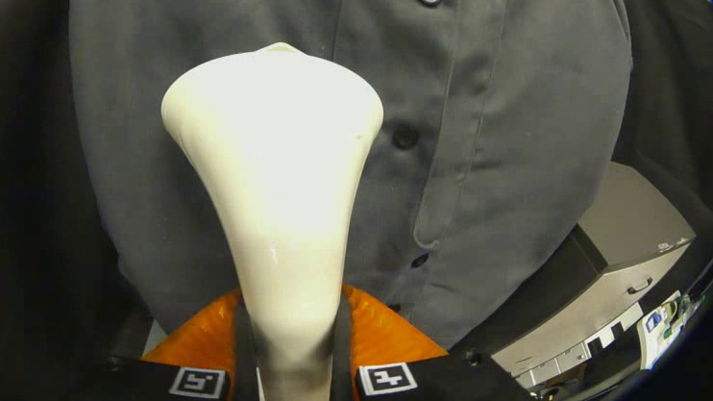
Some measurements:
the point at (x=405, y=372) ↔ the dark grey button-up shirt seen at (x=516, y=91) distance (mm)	202
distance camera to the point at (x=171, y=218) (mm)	181
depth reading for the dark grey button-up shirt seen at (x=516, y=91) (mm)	187
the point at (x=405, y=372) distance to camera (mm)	76
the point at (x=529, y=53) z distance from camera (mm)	173
